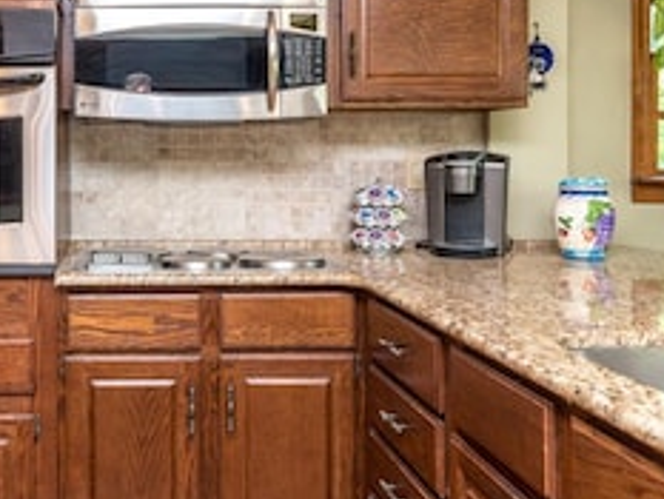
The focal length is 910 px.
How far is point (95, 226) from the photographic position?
3.13 m

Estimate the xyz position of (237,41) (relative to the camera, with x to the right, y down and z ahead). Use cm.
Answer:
(-29, -64, 278)

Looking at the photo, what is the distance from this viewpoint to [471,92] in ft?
9.97

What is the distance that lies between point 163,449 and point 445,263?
1028 mm

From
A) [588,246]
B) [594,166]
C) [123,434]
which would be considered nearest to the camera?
[123,434]

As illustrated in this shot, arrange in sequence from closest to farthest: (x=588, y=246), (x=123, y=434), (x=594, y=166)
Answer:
(x=123, y=434)
(x=588, y=246)
(x=594, y=166)

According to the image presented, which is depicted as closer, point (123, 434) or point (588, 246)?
point (123, 434)

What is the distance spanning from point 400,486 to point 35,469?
1.00m

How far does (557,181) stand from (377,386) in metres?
1.24

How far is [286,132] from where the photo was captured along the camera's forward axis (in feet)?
10.6

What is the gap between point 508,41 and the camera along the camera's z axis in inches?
119

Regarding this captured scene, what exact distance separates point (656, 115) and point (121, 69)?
212 centimetres

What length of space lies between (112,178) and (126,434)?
961mm

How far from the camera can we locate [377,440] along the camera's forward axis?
8.40ft

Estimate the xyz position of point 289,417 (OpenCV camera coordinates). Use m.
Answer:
(-0.14, 0.47, 2.68)

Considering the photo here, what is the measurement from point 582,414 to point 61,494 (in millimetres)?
1621

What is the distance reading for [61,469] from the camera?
2551 mm

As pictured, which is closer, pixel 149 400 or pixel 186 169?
pixel 149 400

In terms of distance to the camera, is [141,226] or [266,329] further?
[141,226]

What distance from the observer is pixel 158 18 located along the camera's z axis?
2.71 meters

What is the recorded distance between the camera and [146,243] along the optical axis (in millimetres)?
3140

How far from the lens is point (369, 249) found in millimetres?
3191

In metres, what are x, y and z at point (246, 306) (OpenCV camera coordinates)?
(-0.25, 0.16, 2.63)
